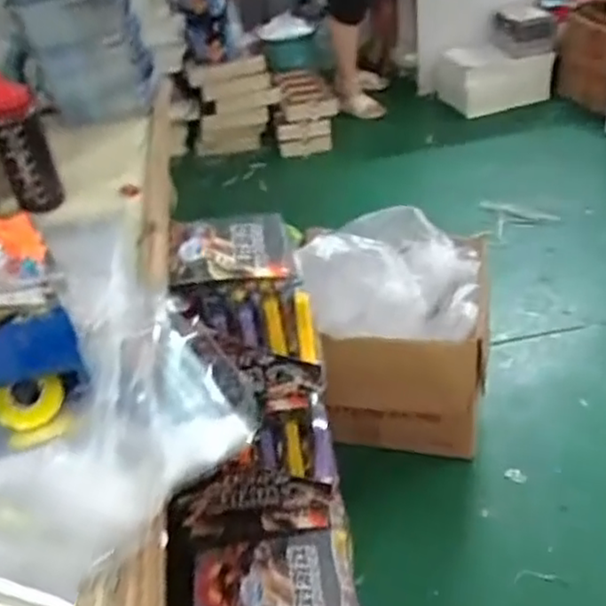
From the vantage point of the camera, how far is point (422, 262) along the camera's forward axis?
1.243 metres

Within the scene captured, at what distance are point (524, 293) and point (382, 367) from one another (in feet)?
2.124

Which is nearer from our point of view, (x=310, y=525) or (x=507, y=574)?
(x=310, y=525)

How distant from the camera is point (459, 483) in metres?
1.272

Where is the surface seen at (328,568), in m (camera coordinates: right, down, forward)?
(0.036, 0.368, 0.963)

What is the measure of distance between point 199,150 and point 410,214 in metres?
1.304

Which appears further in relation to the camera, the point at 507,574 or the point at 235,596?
the point at 507,574

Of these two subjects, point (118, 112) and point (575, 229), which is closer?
point (118, 112)

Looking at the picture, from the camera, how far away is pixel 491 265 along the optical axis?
1.779 metres

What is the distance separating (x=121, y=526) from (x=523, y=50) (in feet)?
7.689

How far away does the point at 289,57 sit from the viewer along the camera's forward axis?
279.8 cm

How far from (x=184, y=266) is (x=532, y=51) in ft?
6.577

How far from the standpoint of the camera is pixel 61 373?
62.3cm

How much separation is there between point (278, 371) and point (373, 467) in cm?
53.3

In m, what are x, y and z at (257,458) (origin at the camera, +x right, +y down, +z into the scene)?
(-0.064, 0.217, 0.966)

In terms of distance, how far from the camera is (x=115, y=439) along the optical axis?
1.944 ft

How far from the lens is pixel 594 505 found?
4.000ft

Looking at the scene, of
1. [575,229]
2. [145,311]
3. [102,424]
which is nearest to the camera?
[102,424]

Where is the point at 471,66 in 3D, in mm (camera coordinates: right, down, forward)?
(594, -832, 2404)

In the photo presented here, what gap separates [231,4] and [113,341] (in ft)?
6.186

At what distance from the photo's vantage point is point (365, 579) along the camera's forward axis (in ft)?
3.729

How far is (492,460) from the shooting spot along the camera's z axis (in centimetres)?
127.7

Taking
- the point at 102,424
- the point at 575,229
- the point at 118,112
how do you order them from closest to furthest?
the point at 102,424 → the point at 118,112 → the point at 575,229
